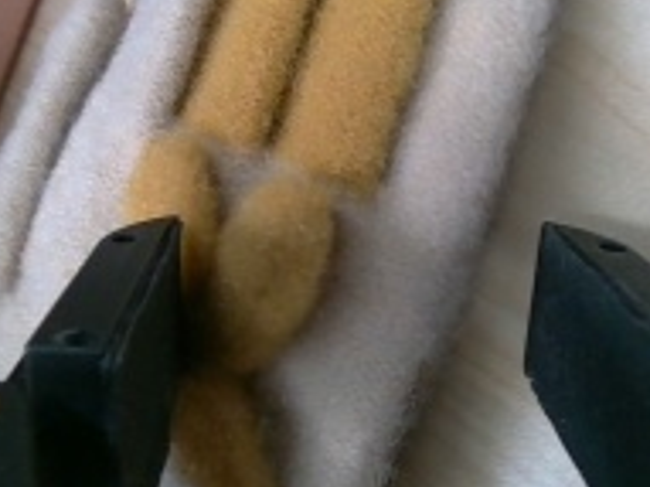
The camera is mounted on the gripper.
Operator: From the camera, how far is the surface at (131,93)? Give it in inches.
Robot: 5 inches
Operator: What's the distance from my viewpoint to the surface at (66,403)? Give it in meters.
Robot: 0.07 meters
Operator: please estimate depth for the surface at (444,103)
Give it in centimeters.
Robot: 12 centimeters
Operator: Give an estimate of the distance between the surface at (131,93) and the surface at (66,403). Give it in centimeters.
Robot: 7 centimeters
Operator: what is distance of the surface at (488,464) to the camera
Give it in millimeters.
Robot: 114 millimeters
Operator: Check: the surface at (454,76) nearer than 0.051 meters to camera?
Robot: nope
